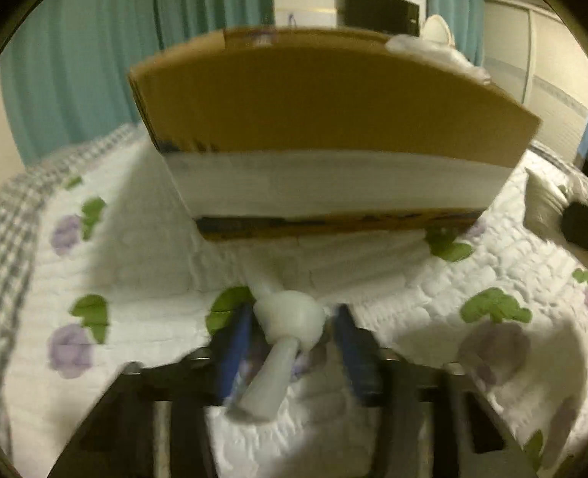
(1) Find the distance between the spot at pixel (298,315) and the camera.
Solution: 8.9cm
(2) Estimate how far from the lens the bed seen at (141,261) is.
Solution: 10.9cm
